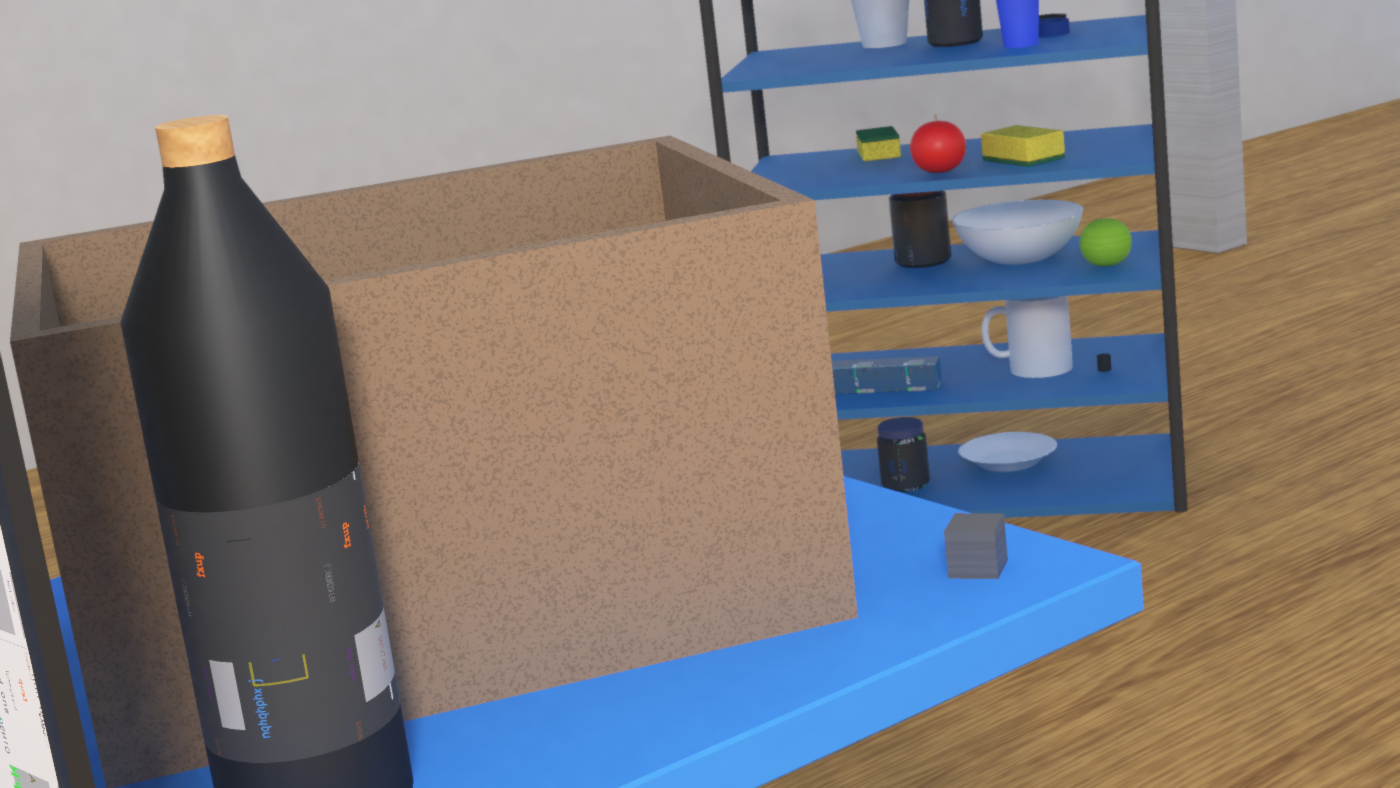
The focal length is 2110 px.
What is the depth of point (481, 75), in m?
4.13
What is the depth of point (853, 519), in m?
1.23
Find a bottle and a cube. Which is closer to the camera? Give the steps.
Bottle: pixel (259, 485), depth ~ 87.2 cm
Cube: pixel (976, 546), depth ~ 111.2 cm
Comparison: 87.2 < 111.2
Closer to the camera: bottle
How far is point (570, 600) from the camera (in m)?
1.04
